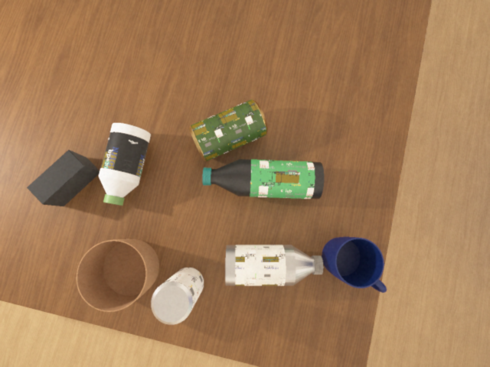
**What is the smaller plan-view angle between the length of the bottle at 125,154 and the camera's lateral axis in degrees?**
79

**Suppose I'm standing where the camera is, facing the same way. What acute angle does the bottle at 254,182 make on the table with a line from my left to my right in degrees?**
2

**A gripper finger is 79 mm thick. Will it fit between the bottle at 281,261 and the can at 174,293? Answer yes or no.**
No

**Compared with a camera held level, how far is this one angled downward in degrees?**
82

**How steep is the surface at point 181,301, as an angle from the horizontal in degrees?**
0

